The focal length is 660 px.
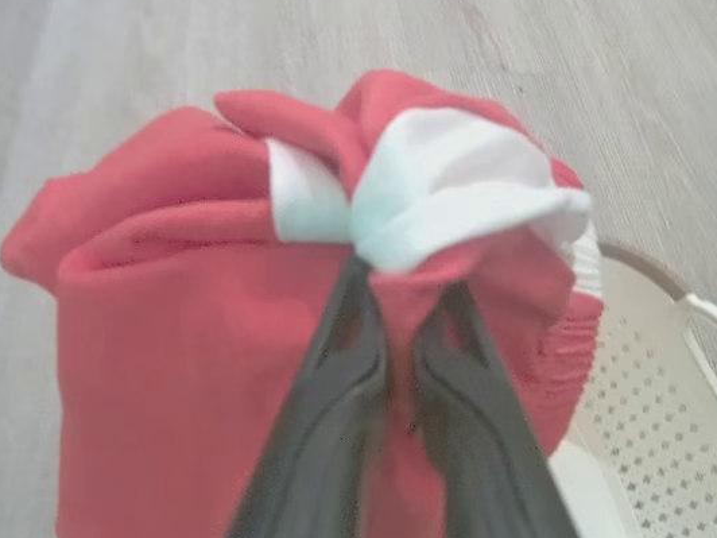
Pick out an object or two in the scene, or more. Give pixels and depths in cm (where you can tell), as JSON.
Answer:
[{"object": "soft red-and-white garment", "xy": [185, 370]}, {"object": "cream perforated basket", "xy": [667, 503], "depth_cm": 43.0}]

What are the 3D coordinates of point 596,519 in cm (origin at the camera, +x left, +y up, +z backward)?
(-16.4, -17.3, -46.3)

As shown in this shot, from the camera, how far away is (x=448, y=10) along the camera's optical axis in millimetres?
749

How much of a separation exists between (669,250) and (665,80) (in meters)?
0.249

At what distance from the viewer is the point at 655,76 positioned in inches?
28.79

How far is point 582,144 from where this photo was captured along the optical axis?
0.660 metres

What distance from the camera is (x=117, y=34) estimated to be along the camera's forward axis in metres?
0.672

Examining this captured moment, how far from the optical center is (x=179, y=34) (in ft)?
2.237

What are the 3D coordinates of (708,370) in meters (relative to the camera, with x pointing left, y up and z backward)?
(-0.210, -0.061, -0.387)

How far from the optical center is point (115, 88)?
63.6 centimetres

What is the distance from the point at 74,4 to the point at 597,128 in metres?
0.569

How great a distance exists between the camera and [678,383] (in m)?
0.410

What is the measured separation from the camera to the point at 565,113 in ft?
2.232

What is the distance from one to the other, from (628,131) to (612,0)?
23.9cm

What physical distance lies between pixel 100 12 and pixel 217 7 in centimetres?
11.9
